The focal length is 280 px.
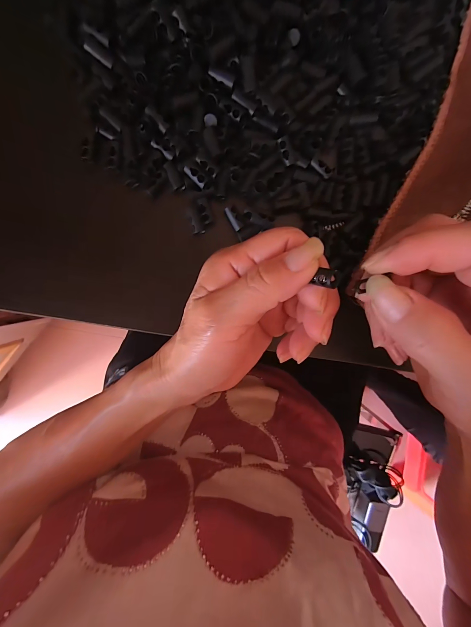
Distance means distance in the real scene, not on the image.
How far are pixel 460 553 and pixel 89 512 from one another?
28.3cm

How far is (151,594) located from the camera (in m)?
0.162

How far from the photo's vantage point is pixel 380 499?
26.17 inches

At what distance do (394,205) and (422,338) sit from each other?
0.120m

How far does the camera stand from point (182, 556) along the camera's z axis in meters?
0.181

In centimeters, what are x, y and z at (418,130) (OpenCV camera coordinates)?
(12.8, -12.8, 19.7)

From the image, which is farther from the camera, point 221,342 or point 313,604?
point 313,604

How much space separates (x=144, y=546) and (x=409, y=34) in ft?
1.244

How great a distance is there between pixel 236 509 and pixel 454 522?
0.166m

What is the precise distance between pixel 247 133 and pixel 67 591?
0.296 m

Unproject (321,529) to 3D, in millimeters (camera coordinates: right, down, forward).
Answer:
(65, 165, 214)

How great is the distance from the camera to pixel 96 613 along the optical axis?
0.149 m

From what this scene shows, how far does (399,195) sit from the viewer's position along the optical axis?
19.6 centimetres

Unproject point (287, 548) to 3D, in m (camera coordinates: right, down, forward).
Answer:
(0.035, 0.158, 0.189)

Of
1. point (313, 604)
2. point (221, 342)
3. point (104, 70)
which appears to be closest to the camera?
point (221, 342)

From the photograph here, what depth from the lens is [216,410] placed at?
0.304 m

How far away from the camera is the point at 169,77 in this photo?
180 mm

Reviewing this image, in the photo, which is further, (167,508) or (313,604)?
(167,508)

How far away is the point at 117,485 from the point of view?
0.216m

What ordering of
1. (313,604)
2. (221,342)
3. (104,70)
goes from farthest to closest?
(104,70)
(313,604)
(221,342)

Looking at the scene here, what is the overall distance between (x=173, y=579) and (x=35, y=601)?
0.074 metres

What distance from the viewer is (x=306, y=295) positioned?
0.485 ft

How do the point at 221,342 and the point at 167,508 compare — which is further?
the point at 167,508
